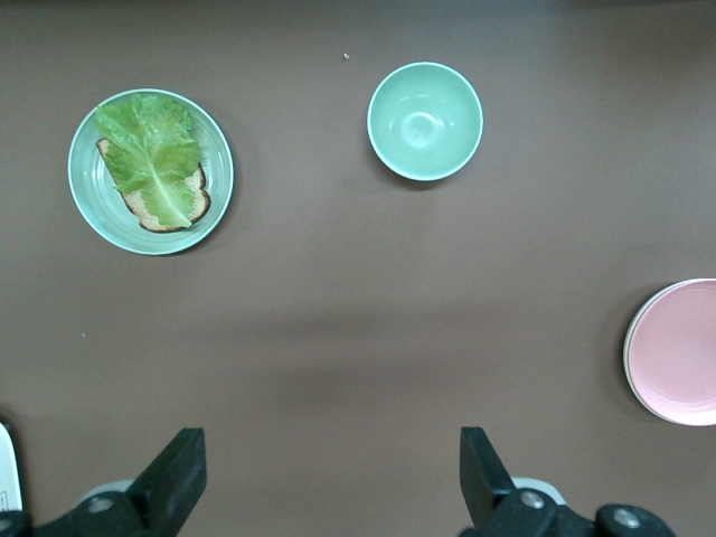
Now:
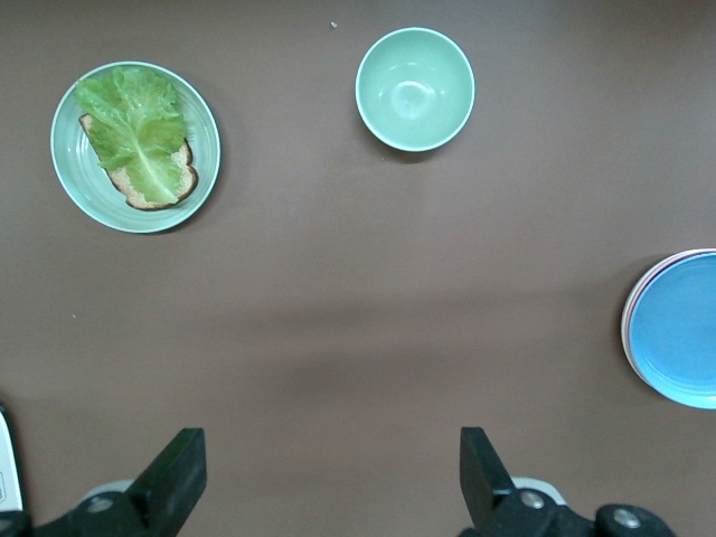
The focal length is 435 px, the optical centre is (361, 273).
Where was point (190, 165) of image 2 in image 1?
[203, 189]
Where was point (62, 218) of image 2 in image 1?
[75, 239]
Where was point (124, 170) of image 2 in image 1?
[139, 193]
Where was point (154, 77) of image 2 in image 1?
[171, 104]
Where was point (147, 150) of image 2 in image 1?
[161, 174]
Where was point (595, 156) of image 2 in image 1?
[599, 186]
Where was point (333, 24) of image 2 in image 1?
[346, 55]
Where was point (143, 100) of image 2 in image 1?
[160, 126]
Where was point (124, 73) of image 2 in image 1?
[142, 100]
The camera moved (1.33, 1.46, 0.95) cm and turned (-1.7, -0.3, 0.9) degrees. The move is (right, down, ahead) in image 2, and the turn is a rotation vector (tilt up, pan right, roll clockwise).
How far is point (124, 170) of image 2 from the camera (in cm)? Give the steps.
Same point in image 1: (139, 193)
Lens distortion: small
With the camera's turn undone = (139, 193) rotated by (1.7, 0.3, -0.9) degrees = (139, 183)
Shift in x = 139 - 124 = 15 px
Pixels from centre = 139 - 361 = -222 px
Depth = (focal length * move right - pixels from centre * move ahead) / shift = (435 * 1.33 - (-222) * 0.95) / 15 = (578.55 - (-210.9)) / 15 = 789.45 / 15 = 52.6 cm
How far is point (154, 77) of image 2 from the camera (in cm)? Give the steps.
Same point in image 1: (171, 104)
Lens distortion: small
With the camera's turn undone = (171, 104) rotated by (1.7, 0.3, -0.9) degrees = (169, 92)
Shift in x = 169 - 154 = 15 px
Pixels from centre = 169 - 361 = -192 px
Depth = (focal length * move right - pixels from centre * move ahead) / shift = (435 * 1.33 - (-192) * 0.95) / 15 = (578.55 - (-182.4)) / 15 = 760.95 / 15 = 50.7 cm
